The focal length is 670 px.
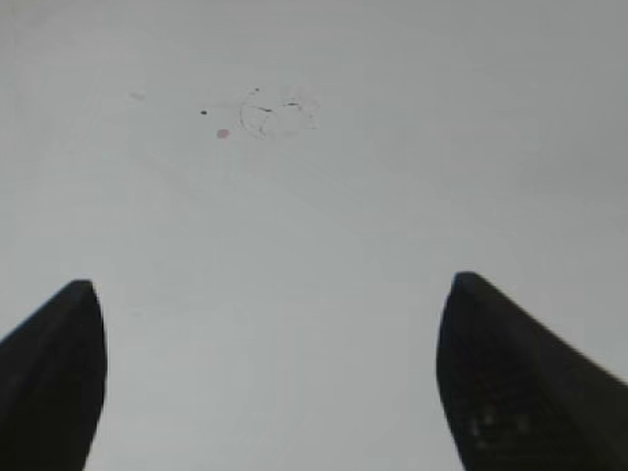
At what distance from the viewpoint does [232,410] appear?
0.342 meters

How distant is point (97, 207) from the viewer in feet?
1.334

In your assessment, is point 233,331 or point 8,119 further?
point 8,119

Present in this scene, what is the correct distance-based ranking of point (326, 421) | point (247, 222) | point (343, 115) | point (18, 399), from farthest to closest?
point (343, 115) → point (247, 222) → point (326, 421) → point (18, 399)

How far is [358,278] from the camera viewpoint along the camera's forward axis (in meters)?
0.380

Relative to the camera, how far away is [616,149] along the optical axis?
425 mm

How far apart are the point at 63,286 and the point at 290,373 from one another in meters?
0.140

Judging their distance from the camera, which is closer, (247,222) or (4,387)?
(4,387)

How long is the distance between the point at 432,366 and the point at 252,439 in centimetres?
9.8

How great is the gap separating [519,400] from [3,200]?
38.9cm

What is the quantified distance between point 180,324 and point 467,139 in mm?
214

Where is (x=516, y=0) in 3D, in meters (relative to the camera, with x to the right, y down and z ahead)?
(0.151, -0.175, 0.499)

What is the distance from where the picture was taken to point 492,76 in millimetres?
459

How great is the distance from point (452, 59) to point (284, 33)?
0.123m

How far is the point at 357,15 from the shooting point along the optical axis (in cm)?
49.5

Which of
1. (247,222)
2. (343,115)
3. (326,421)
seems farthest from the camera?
(343,115)

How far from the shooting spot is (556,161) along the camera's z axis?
1.379 ft

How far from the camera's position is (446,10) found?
0.495 metres

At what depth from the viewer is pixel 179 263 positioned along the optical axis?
0.385 metres

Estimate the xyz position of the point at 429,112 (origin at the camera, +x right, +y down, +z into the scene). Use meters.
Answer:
(0.077, -0.082, 0.443)

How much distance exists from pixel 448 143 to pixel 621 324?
14.4cm

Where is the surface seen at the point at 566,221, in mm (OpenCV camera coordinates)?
(146, -9, 398)

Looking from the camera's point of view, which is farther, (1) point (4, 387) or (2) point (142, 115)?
(2) point (142, 115)
